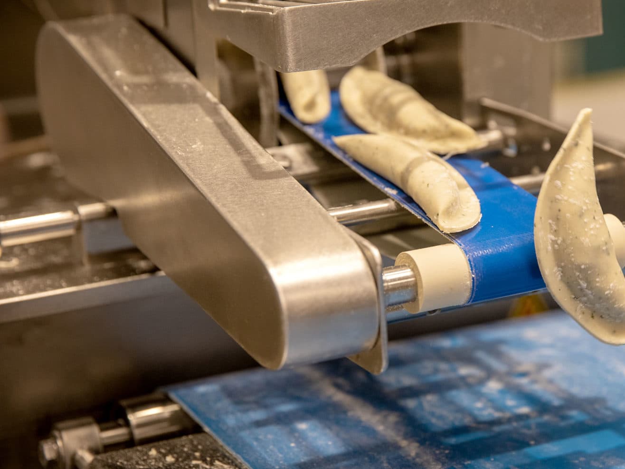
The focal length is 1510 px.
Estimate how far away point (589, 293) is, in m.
0.69
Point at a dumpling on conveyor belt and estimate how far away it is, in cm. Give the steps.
Position in the image: (582, 244)
Endpoints: (580, 111), (605, 341)
Size in the image = sqrt((605 - 580)^2 + (341 - 111)^2) = 231 px
Actual size: about 10.5 cm
Distance from the camera = focal length * actual size / size in the image = 1510 * 10.5 / 231 = 68.6 cm
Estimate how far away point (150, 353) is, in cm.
82.9
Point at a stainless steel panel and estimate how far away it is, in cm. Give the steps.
Position in the image: (202, 193)
Endpoints: (43, 29), (355, 352)
Size in the image = sqrt((355 - 43)^2 + (352 - 29)^2) = 449 px
Actual size: about 21.1 cm
Distance from the camera = focal length * actual size / size in the image = 1510 * 21.1 / 449 = 71.0 cm
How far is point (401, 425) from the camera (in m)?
0.79
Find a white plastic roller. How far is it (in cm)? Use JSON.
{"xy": [456, 271], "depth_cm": 67.1}
